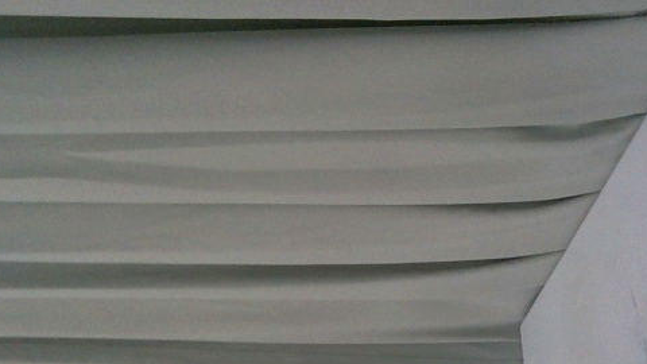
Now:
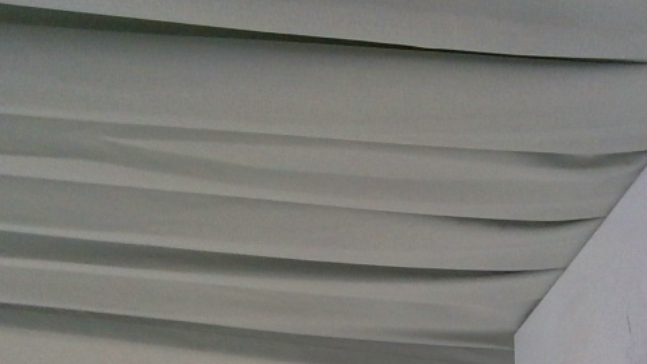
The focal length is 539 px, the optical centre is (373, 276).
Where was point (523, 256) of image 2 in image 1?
[519, 241]
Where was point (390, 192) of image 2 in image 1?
[370, 183]
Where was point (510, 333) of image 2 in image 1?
[516, 324]
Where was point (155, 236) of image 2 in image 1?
[136, 252]
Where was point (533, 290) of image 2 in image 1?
[535, 276]
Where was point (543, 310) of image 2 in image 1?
[547, 296]
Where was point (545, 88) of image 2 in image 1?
[518, 54]
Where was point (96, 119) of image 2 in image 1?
[53, 130]
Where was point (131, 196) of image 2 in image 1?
[105, 211]
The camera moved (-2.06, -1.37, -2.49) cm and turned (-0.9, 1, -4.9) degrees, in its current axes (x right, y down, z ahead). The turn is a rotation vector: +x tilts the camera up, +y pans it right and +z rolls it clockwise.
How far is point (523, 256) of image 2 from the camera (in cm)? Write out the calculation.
Match in image 1: (519, 241)
Lens distortion: small
Without the rotation = (519, 241) rotated by (0.9, -1, 4.9) degrees = (512, 245)
Parallax in x = 512 - 523 = -11 px
Pixels from centre = 512 - 373 = 139 px
Depth = (focal length * move right - pixels from centre * move ahead) / parallax = (539 * (-2.06) - 139 * (-2.49)) / (-11) = (-1110.34 - (-346.11)) / (-11) = -764.23 / (-11) = 69.5 cm
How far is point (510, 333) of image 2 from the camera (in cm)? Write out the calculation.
Match in image 1: (516, 324)
Lens distortion: small
Without the rotation = (516, 324) rotated by (0.9, -1, 4.9) degrees = (502, 327)
Parallax in x = 502 - 510 = -8 px, too small to triangulate
Estimated depth ~ 91.4 cm
